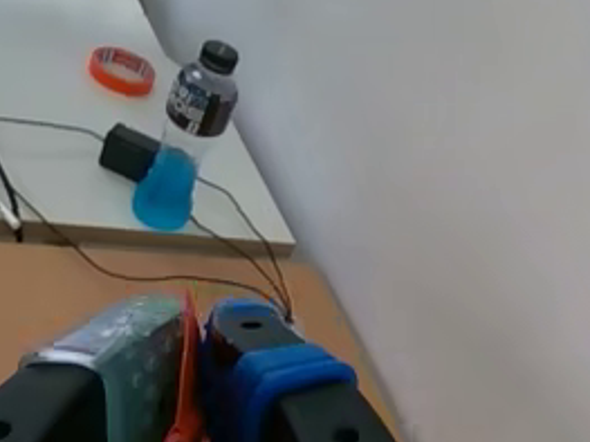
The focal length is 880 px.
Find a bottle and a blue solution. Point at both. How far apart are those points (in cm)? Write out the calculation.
Bottle: pixel (203, 104), depth ≈ 90.4 cm
Blue solution: pixel (167, 191), depth ≈ 99.2 cm
Difference in the image plane ≈ 9.2 cm
Depth difference = 99.2 - 90.4 = 8.8 cm
Total distance = √(difference in the image plane² + depth difference²) = √(9.2² + 8.8²) = 12.7 cm
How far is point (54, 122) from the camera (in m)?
1.074
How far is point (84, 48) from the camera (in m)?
1.231
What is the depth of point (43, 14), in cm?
125.8
